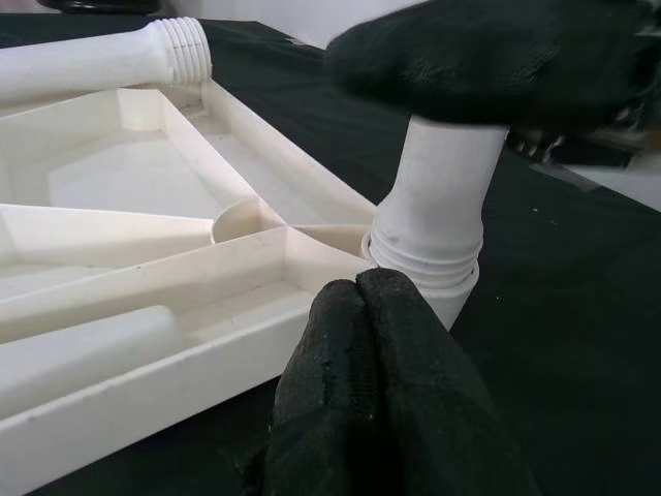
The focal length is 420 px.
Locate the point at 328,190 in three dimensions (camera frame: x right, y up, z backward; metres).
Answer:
(-0.004, 0.033, -0.244)

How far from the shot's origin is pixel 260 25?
0.814m

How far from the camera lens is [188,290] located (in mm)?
171

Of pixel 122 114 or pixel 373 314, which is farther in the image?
pixel 122 114

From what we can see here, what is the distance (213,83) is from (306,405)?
0.349m

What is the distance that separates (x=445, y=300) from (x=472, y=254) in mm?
22

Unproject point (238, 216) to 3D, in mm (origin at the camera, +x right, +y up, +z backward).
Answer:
(-48, 15, -207)

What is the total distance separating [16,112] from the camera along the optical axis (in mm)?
286

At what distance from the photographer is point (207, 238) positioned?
196mm

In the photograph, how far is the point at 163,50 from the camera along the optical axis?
332mm

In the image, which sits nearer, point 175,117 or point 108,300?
point 108,300

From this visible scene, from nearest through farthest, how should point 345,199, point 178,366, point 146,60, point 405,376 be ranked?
1. point 405,376
2. point 178,366
3. point 345,199
4. point 146,60

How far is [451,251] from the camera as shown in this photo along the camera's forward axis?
0.565 feet

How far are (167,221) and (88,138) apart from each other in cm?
16.3

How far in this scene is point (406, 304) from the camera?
7.6 cm

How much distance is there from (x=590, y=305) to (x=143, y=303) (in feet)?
0.788

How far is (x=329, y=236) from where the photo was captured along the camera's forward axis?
0.196 meters

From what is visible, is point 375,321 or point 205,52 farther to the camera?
point 205,52

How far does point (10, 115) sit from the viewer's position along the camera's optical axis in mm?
284

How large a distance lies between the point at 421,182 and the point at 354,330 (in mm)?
103

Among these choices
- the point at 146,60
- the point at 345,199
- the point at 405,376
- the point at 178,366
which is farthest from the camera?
the point at 146,60

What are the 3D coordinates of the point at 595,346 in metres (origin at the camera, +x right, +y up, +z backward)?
(0.134, -0.051, -0.218)

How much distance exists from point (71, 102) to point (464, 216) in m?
0.279
